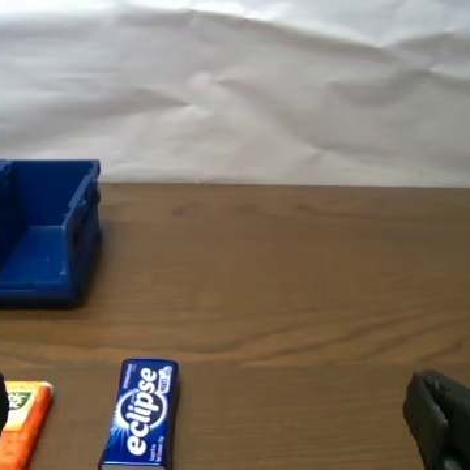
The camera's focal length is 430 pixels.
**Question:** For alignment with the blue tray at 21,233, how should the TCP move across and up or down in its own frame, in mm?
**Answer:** 217 mm left, 143 mm down

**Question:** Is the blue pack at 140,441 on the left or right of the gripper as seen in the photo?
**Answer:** left

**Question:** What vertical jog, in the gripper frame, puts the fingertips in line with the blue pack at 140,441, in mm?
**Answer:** 145 mm down

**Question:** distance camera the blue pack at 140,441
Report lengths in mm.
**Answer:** 245 mm

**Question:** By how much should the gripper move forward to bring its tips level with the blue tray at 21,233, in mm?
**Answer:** 341 mm

